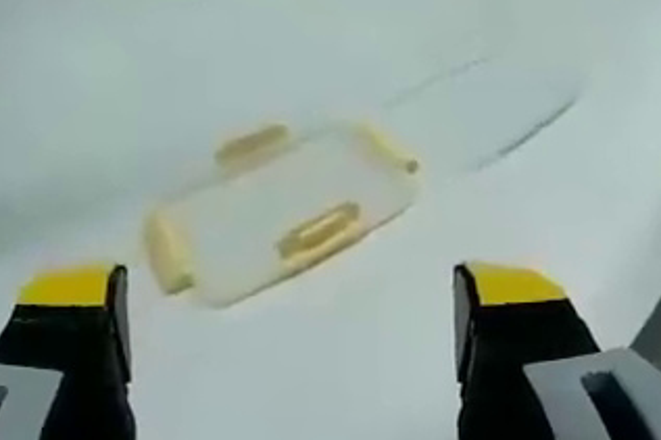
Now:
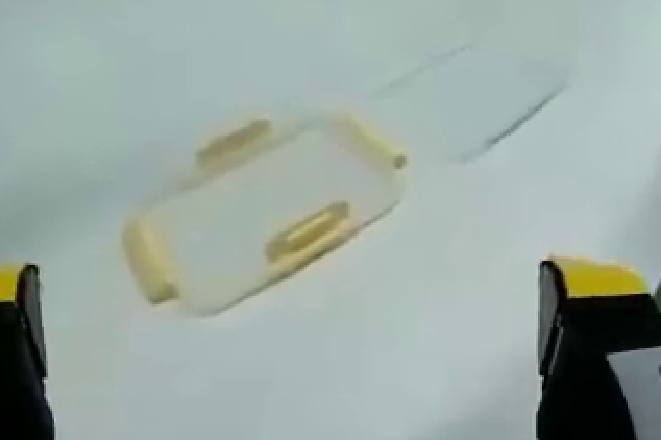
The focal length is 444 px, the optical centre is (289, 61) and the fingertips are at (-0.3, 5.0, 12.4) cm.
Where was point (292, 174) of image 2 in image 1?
[307, 176]
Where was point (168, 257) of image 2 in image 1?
[185, 250]
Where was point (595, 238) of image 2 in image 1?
[608, 249]
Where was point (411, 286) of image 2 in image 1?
[418, 287]
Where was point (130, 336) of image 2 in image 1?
[145, 325]
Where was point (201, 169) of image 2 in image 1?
[219, 169]
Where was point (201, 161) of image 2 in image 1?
[219, 162]
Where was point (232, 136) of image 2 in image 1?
[248, 139]
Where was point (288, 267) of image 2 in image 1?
[300, 264]
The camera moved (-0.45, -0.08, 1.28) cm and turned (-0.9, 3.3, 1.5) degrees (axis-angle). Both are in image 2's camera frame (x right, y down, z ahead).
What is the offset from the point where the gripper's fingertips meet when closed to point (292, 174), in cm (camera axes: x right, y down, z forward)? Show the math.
Match in image 1: (307, 176)
Lens distortion: small
Corrected for the turn = (307, 176) rotated by (0.9, -3.3, -1.5) degrees = (284, 168)
Disparity in x = 284 - 292 = -8 px, too small to triangulate
Depth by eye ≈ 32.3 cm
Right of the camera ≈ 0.3 cm
Down from the camera ≈ 8.4 cm
Offset = (right, down, depth) - fingertips = (0.3, 8.4, 32.3) - (-0.3, 5.0, 12.4) = (0.6, 3.4, 19.9) cm
Would closing now pinch that exact spot? no
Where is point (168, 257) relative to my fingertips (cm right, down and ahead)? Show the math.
Match in image 1: (185, 250)
Lens distortion: too large to triangulate
Depth by eye ≈ 26.5 cm
Right of the camera ≈ -8.0 cm
Down from the camera ≈ 12.9 cm
Offset = (right, down, depth) - fingertips = (-8.0, 12.9, 26.5) - (-0.3, 5.0, 12.4) = (-7.7, 7.9, 14.1) cm
Would closing now pinch that exact spot? no
